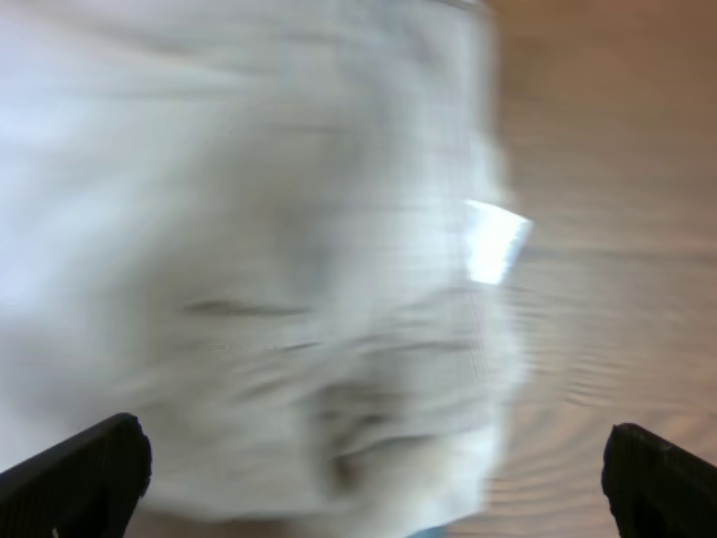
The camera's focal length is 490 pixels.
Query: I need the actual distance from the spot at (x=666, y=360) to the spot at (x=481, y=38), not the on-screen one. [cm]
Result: 20.6 centimetres.
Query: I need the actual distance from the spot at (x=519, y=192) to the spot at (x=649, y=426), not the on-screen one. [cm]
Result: 14.7 centimetres.
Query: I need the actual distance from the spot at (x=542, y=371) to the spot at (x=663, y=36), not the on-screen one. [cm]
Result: 19.8 centimetres.
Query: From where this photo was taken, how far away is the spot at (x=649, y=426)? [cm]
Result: 25.8 centimetres.
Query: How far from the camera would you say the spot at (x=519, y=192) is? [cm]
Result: 26.5 centimetres.
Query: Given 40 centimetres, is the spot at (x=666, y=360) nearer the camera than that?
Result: Yes.
